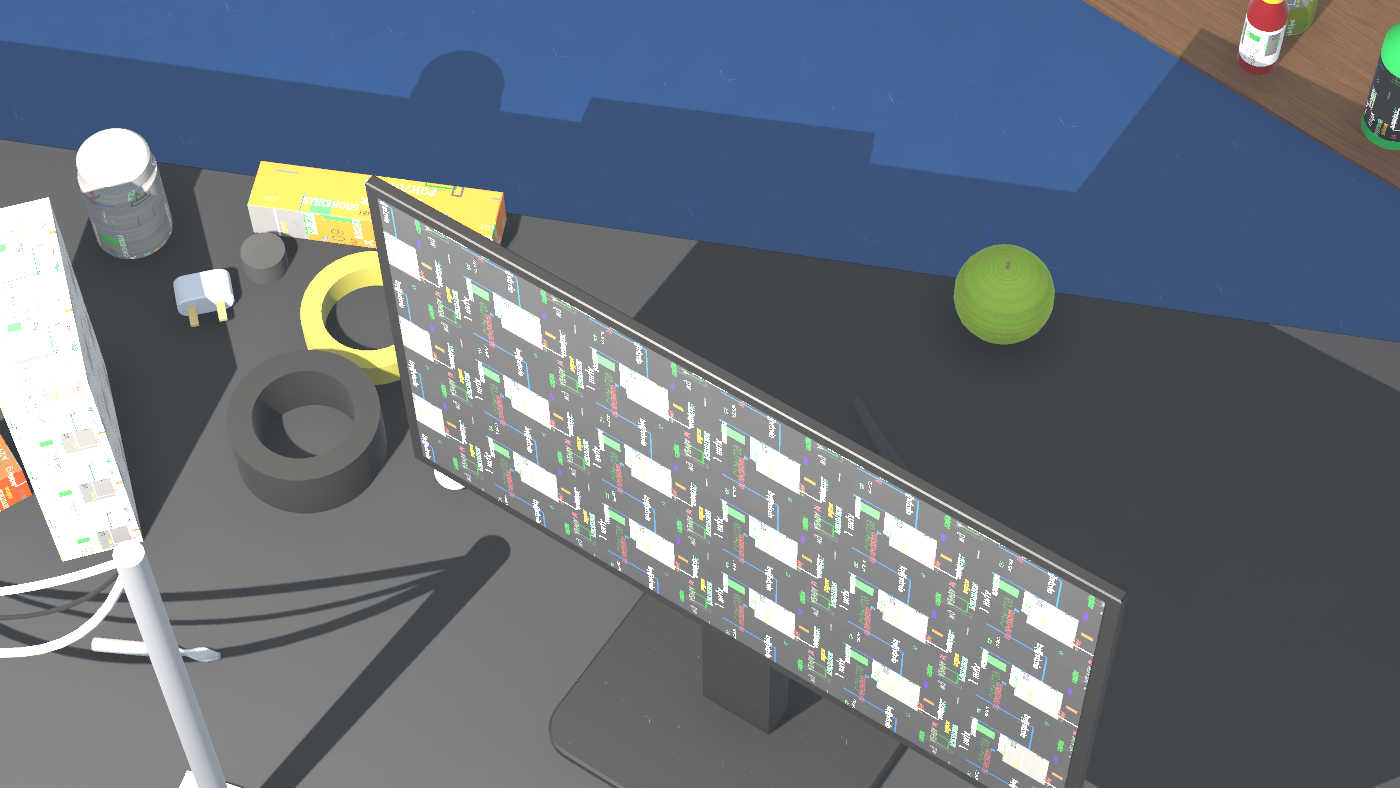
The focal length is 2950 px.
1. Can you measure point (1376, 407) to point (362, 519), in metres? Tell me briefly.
0.76m or so.
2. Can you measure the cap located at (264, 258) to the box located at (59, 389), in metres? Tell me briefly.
0.33m or so.
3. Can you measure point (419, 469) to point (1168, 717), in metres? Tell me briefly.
0.58m or so.
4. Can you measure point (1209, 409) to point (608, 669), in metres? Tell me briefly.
0.50m or so.
